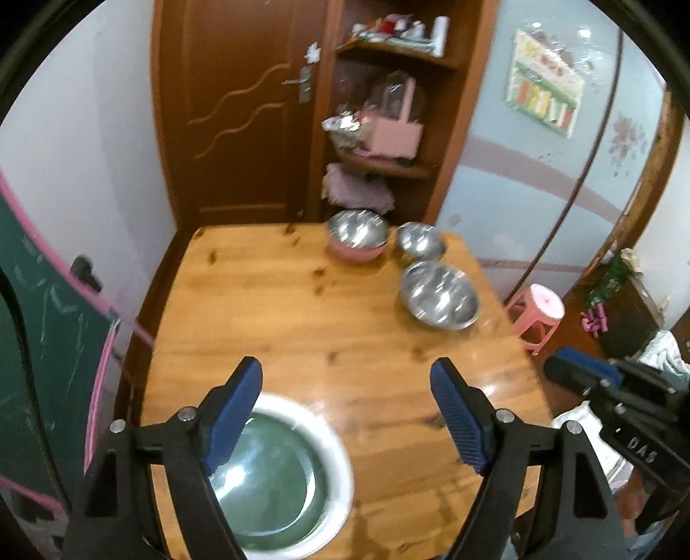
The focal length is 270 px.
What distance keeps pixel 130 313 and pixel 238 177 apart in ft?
3.003

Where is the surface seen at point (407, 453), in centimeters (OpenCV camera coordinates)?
(8.5, 21.3, 29.6)

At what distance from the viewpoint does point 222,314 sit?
409mm

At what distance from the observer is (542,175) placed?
778 millimetres

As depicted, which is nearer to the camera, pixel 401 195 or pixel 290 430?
pixel 290 430

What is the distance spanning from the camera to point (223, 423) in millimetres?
75

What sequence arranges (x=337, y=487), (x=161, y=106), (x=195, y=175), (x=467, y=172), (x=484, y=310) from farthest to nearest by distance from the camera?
(x=195, y=175)
(x=161, y=106)
(x=467, y=172)
(x=484, y=310)
(x=337, y=487)

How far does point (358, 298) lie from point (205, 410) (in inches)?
15.78

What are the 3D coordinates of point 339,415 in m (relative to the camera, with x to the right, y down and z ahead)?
(-0.005, 0.163, 0.327)

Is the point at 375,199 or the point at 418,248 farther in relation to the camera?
the point at 375,199

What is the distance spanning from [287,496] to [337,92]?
4.665 ft

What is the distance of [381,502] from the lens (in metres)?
0.250

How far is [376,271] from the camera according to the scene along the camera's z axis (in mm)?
521

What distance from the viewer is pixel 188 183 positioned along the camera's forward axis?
4.097ft

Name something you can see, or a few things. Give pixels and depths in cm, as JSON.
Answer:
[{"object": "pink stool", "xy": [538, 310], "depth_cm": 105.5}, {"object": "brown door", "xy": [242, 107], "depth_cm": 100.5}, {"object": "green plate", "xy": [276, 486], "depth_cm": 24.0}, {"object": "pink bowl", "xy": [357, 232], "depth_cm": 52.9}, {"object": "white plate", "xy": [339, 443], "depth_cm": 28.4}, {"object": "wooden table", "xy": [301, 310], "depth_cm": 43.6}]

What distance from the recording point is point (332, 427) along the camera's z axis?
31.4 centimetres

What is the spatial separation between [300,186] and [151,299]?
103.2 centimetres

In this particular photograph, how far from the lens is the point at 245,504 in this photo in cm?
22.0
